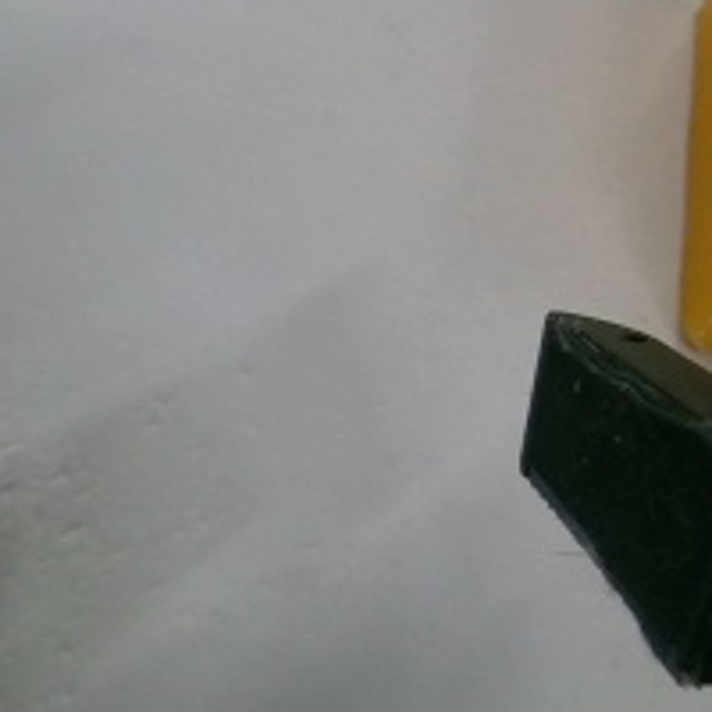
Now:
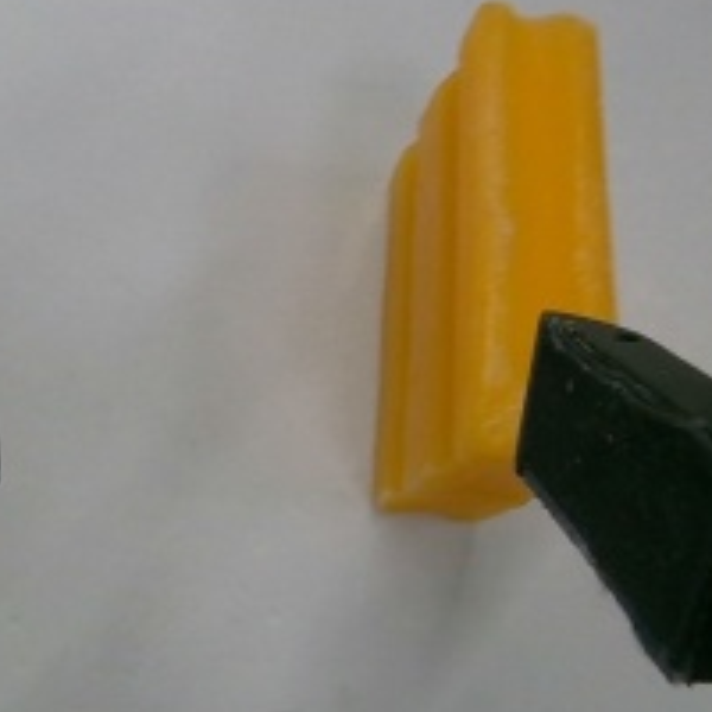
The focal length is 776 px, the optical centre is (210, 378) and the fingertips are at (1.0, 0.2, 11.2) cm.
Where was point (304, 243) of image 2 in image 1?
[599, 50]
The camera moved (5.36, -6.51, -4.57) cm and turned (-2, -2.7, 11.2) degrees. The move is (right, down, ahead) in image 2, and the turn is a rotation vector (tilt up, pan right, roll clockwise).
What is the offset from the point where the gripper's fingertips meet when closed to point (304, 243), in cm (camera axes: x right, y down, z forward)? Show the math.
Same point in image 1: (599, 50)
Lens distortion: small
Without the rotation = (599, 50) rotated by (2, 2.7, -11.2) degrees = (575, -67)
Disparity in y = -67 - 243 = -310 px
Pixels from centre = -67 - 378 = -445 px
Depth = (focal length × move down - pixels from centre × move ahead) / disparity = (776 × (-6.51) - (-445) × (-4.57)) / (-310) = (-5051.76 - 2033.65) / (-310) = -7085.41 / (-310) = 22.9 cm
Right of the camera = (x - centre x) × depth / focal length = (304 - 210) × 22.9 / 776 = 2.8 cm
Down from the camera = (y - centre y) × depth / focal length = (243 - 378) × 22.9 / 776 = -4.0 cm
Offset = (right, down, depth) - fingertips = (2.8, -4.0, 22.9) - (1.0, 0.2, 11.2) = (1.8, -4.2, 11.7) cm
Is that point where the fingertips would close? no
